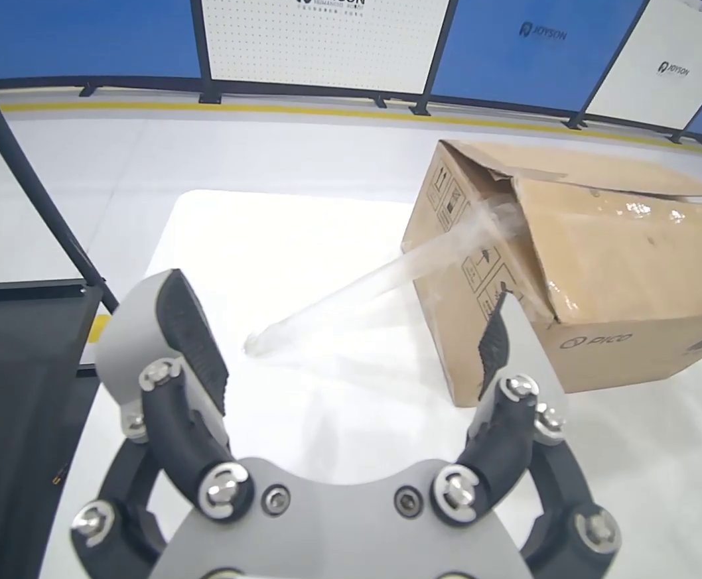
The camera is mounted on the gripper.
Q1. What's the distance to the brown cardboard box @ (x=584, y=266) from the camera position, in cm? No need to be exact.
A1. 24 cm.

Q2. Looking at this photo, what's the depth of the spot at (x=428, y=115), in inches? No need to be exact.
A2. 88 in from the camera.

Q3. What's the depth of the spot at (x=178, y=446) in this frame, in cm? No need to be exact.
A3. Estimated at 6 cm.

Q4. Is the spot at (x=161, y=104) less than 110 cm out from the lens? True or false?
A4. false

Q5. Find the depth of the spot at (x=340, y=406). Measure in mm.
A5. Around 312 mm.

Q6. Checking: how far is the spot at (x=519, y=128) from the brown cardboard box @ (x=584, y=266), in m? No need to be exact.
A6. Estimated: 2.61 m.

